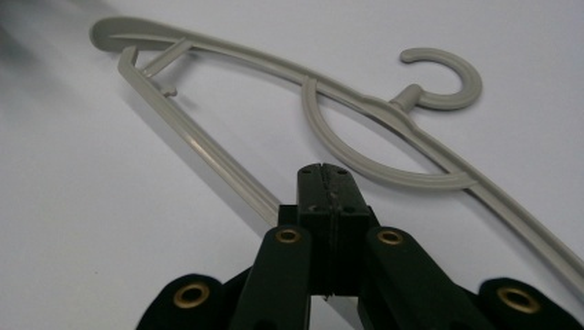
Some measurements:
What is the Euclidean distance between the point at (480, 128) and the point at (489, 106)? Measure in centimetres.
2.2 centimetres
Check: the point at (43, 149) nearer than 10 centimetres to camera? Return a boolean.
false
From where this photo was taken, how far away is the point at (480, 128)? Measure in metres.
0.186 metres
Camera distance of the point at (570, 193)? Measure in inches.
6.2 inches
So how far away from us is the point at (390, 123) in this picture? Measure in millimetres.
189 millimetres
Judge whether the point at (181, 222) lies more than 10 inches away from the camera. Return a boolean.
false
